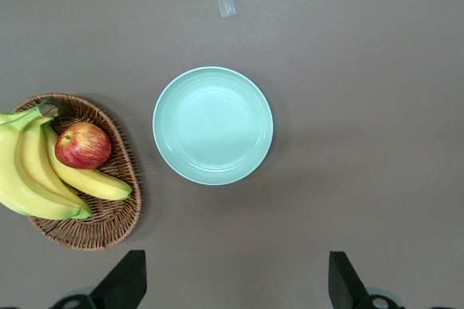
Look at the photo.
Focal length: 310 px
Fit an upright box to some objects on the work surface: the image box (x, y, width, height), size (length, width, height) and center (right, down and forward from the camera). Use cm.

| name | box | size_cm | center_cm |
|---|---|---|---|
| turquoise plate | [153, 66, 120, 119] | [19.3, 19.3, 2.0] | [-3.1, -4.7, 52.6] |

